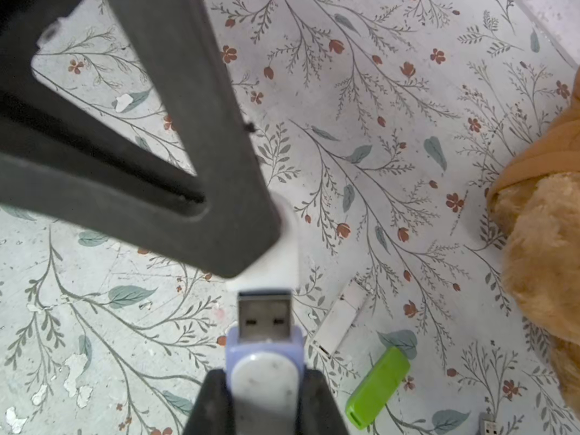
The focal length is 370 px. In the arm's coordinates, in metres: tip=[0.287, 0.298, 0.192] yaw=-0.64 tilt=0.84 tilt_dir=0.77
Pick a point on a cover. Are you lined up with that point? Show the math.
Cover: pixel (286, 252)
Going straight down, the gripper lands at: (266, 392)
Offset right in the picture: about -0.001 m
Offset up in the picture: about 0.029 m
Picture right, in the arm's axes = (cos(yaw), sin(yaw)) = (cos(-0.64), sin(-0.64)) = (0.802, -0.597)
Picture up, in the arm's axes = (-sin(yaw), cos(yaw)) = (0.597, 0.802)
Move = offset right * picture right + offset up * picture up = -0.001 * (0.802, -0.597) + 0.029 * (0.597, 0.802) = (0.017, 0.024) m
Target = tip + move = (0.287, 0.298) + (0.017, 0.024) = (0.304, 0.322) m
Length of the move = sqrt(0.017^2 + 0.024^2) = 0.029 m
Lined up (within 0.02 m)? 0.029 >= 0.02, so no
